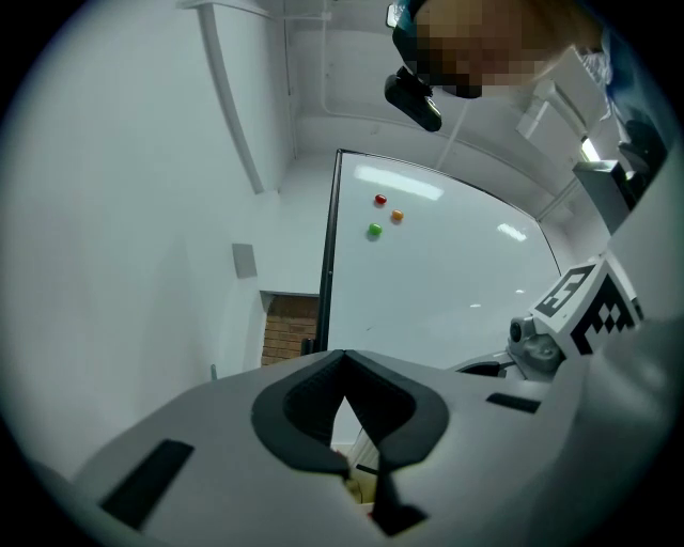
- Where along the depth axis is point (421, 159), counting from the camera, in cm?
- The camera is 153.7 centimetres from point (421, 159).
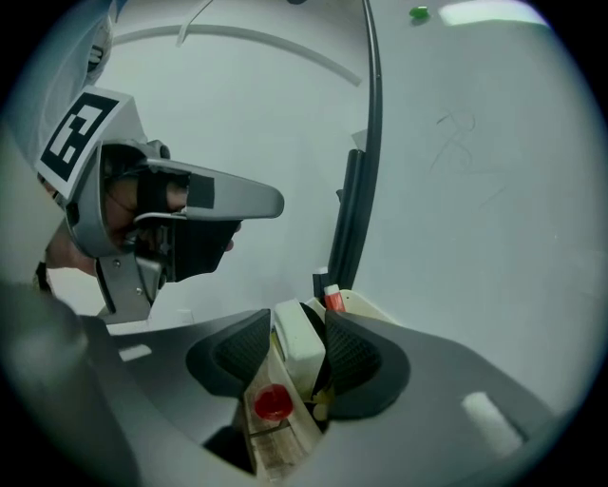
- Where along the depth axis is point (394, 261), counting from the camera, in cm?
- The camera is 12.1 centimetres from point (394, 261).
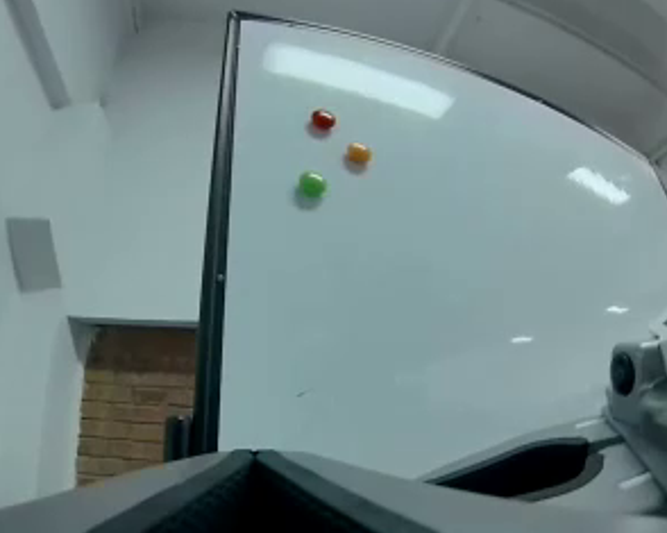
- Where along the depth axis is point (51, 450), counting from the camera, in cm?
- The camera is 61.9 centimetres from point (51, 450).
